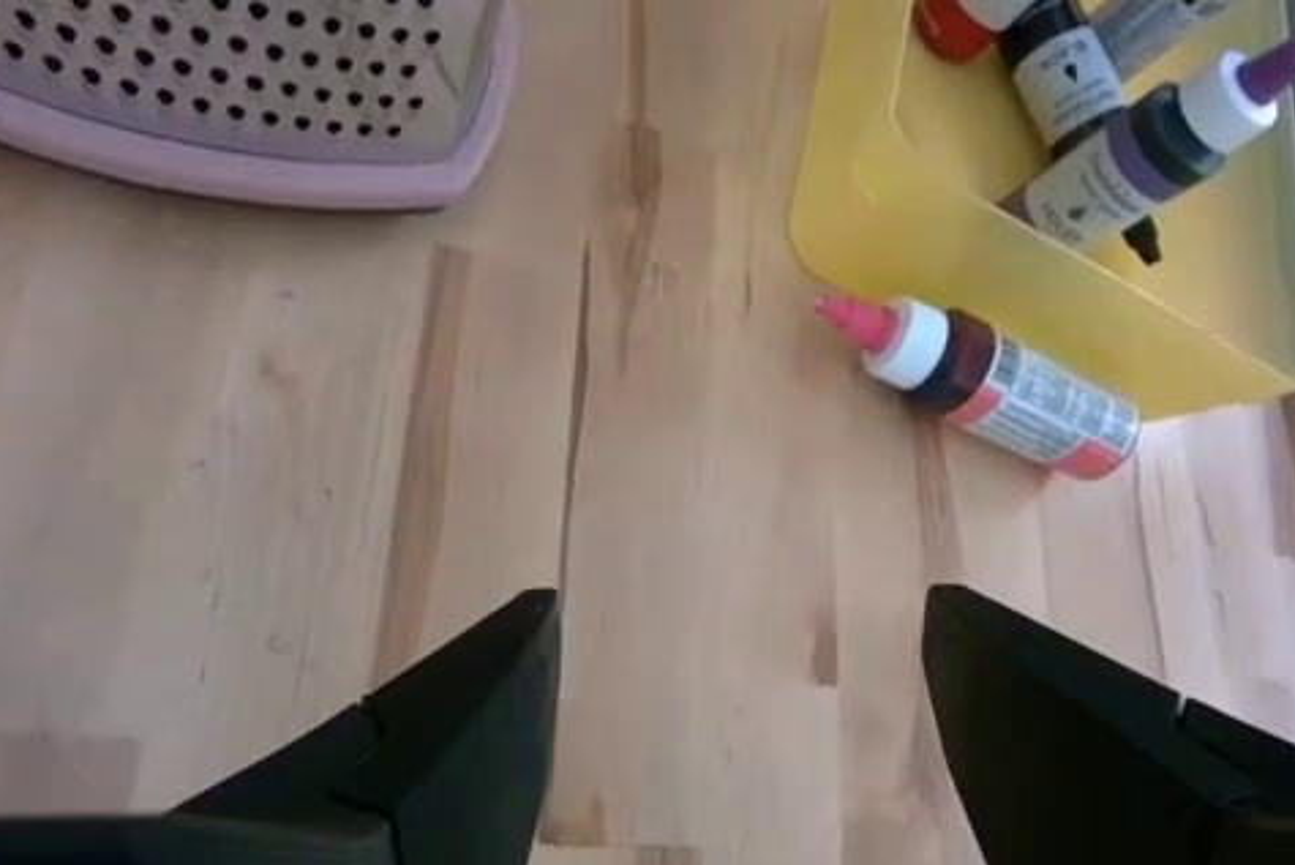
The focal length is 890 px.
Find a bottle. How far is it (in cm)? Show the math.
Location: (941, 356)
Edge pixels: (952, 419), (997, 337)
Span in the image = √((997 − 952)² + (419 − 337)²) = 94 px
Real span ≈ 2.9 cm
Distance = focal length × real span ÷ span in the image = 890 × 2.9 ÷ 94 = 27.5 cm
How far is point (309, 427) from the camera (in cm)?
21.9
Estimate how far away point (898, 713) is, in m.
0.269
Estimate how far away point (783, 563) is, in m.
0.267
